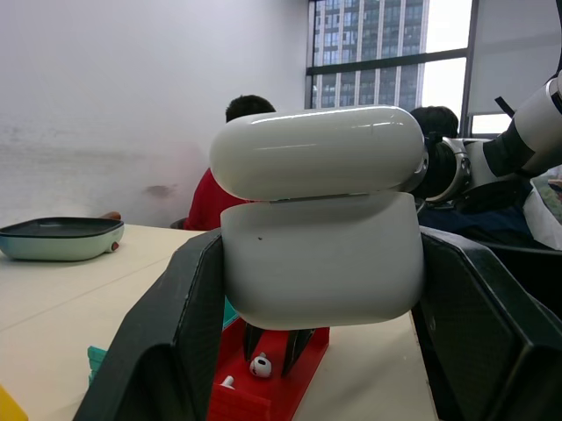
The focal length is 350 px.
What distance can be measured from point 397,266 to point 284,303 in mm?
28

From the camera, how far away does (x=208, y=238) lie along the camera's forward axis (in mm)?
91

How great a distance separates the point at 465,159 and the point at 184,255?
0.350m

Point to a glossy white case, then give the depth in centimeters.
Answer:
(320,216), 8.7 centimeters

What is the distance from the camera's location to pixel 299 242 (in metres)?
0.086

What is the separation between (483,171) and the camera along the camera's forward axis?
351 mm

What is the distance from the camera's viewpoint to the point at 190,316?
0.064 m

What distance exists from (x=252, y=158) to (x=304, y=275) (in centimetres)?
3.0

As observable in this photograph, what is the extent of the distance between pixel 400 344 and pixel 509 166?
218 mm

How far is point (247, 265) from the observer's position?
8.6 centimetres

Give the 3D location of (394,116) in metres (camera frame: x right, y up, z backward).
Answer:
(0.027, 0.022, -0.078)

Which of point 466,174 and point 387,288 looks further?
point 466,174

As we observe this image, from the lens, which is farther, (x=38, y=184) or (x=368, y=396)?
(x=38, y=184)

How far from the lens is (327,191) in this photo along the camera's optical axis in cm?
8.4

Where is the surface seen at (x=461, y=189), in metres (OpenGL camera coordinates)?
(0.193, 0.025, -0.360)

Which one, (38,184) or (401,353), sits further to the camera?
(38,184)

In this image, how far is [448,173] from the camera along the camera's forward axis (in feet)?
1.141

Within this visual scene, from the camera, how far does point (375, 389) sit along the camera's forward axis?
300 millimetres
